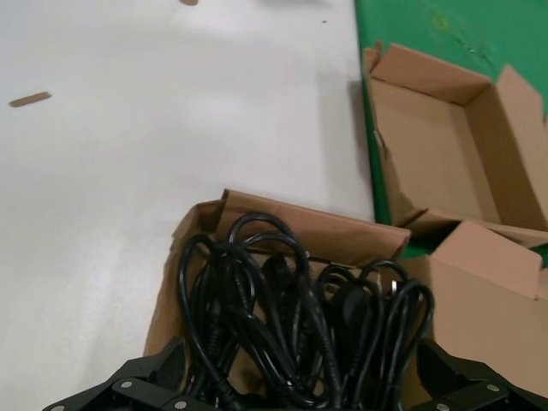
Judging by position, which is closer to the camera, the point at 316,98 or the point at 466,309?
the point at 466,309

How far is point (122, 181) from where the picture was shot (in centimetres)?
30.4

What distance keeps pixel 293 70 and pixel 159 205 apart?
0.256 m

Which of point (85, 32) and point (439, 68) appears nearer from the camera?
point (85, 32)

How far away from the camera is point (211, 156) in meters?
0.344

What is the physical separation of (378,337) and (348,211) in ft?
0.454

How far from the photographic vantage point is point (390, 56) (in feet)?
1.429

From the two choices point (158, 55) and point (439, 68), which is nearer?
point (158, 55)

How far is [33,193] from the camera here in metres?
0.277

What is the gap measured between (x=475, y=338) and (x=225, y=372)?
24.7 centimetres

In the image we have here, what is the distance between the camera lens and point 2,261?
24.9 cm

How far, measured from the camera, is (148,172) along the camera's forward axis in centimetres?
31.6

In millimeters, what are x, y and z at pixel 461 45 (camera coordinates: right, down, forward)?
(337, -293, 601)

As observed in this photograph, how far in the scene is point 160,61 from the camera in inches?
14.96

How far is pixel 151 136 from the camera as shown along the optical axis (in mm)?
333

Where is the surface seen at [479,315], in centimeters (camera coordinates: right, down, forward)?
(20.6, 11.0, 33.7)

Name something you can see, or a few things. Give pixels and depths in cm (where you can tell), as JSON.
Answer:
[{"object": "empty box", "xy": [437, 154], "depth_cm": 44.5}, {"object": "cords", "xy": [291, 318]}]

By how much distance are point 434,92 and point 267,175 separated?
1.011 ft
